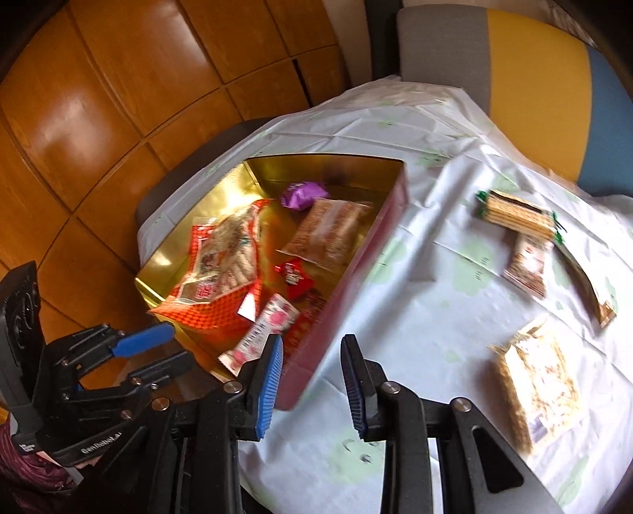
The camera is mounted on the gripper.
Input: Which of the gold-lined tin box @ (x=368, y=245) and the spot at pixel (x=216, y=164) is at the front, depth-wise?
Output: The gold-lined tin box @ (x=368, y=245).
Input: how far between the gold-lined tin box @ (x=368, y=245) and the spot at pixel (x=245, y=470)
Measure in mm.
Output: 220 mm.
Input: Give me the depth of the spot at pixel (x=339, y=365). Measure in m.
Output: 0.19 m.
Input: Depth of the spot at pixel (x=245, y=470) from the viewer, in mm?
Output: 157 mm.
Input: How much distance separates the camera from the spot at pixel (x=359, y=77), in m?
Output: 1.03 m.
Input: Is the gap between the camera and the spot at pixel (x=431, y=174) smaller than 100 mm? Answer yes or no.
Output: No.
